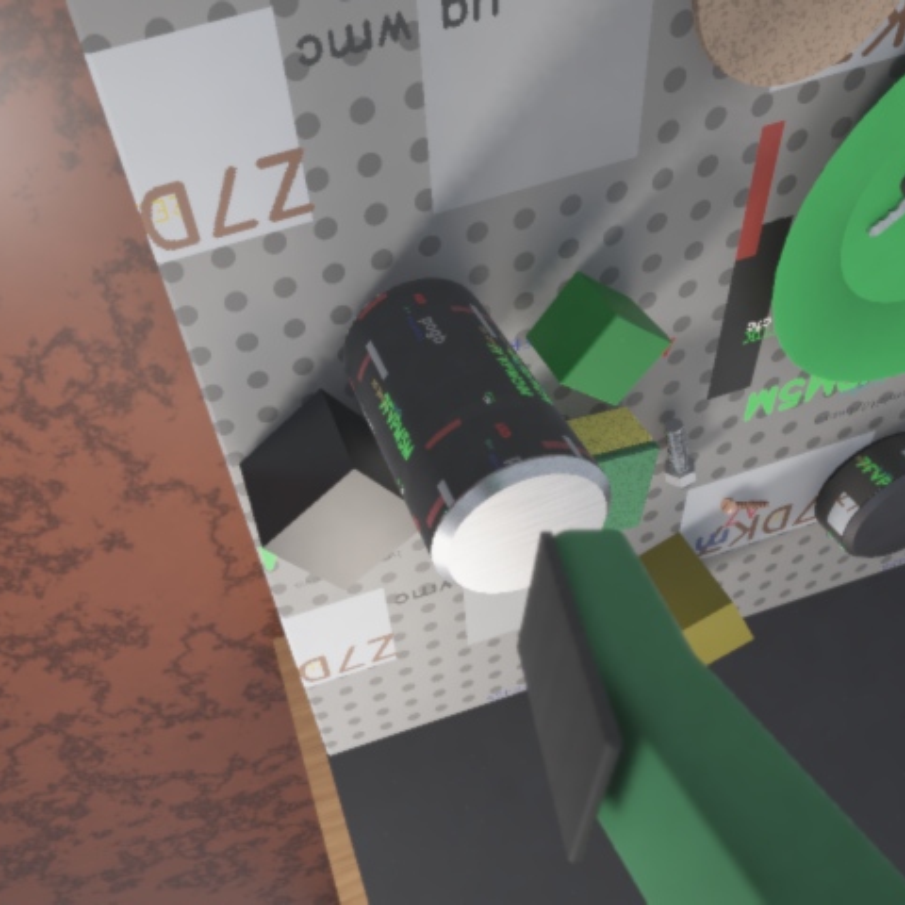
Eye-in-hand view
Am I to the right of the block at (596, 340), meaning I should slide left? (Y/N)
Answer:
N
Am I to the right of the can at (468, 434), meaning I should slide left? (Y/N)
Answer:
N
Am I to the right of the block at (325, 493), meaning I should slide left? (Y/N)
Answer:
N
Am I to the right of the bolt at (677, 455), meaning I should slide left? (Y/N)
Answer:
N
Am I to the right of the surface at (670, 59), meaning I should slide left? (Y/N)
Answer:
N
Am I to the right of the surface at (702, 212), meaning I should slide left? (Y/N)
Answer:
N
